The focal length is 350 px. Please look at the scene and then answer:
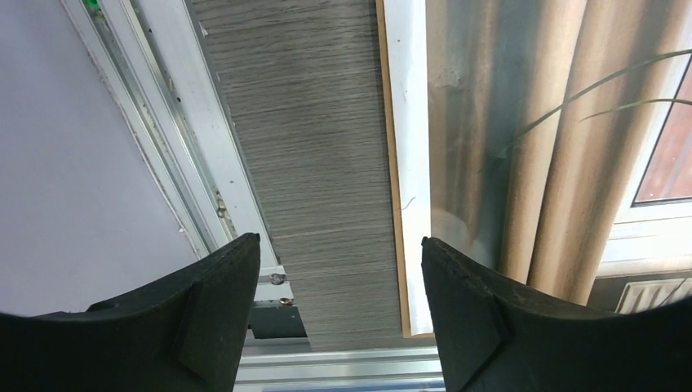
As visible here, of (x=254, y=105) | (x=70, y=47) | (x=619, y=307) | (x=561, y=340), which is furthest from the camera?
(x=619, y=307)

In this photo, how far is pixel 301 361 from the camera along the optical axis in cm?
31.2

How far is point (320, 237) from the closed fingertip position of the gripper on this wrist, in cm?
7.7

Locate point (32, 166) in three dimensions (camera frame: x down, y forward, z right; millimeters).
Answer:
(-16, 170, -153)

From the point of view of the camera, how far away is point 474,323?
8.9cm

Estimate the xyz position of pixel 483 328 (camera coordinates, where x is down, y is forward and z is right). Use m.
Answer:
(0.031, 0.083, 0.033)

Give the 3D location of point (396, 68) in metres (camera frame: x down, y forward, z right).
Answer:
(-0.059, 0.160, 0.023)

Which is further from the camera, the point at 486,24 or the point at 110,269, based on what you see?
the point at 110,269

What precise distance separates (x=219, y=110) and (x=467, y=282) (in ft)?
0.525

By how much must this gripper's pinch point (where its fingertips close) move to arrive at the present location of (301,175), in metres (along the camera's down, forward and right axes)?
(-0.031, 0.048, -0.022)

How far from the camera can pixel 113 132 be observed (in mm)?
222

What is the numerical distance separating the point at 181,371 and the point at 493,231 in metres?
0.187

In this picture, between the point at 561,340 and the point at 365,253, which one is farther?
the point at 365,253

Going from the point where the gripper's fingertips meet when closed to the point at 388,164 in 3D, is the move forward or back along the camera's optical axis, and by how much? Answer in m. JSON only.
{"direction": "forward", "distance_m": 0.042}

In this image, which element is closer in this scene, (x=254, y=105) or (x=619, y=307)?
(x=254, y=105)

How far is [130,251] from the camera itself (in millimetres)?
232

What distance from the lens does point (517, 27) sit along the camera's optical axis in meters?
0.148

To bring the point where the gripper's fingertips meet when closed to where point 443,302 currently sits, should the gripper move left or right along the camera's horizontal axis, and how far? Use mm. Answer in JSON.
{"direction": "right", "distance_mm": 34}

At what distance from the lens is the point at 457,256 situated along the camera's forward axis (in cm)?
11.3

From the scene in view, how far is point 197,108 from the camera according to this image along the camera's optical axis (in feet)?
0.638

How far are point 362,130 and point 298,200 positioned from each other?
0.192 feet

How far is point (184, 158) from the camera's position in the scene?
0.709 ft

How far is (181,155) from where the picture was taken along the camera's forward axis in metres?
0.215

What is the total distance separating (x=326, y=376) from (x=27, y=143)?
0.926 feet

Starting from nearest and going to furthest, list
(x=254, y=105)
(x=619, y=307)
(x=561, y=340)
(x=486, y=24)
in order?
(x=561, y=340), (x=486, y=24), (x=254, y=105), (x=619, y=307)

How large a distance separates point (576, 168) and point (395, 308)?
152 millimetres

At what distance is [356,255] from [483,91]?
0.410 ft
